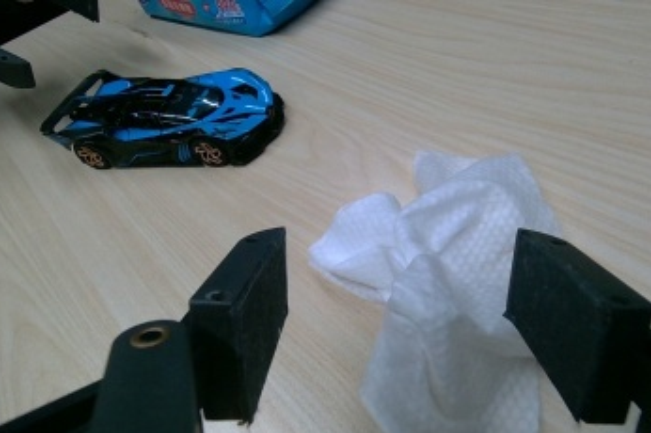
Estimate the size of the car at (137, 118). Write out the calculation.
Actual size ≈ 15.4 cm
Edge pixels: (45, 120), (282, 117)
Apparent size = sqrt((282 - 45)^2 + (120 - 117)^2) = 237 px
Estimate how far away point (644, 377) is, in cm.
6.6
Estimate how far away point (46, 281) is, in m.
0.22
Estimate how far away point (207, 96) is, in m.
0.25
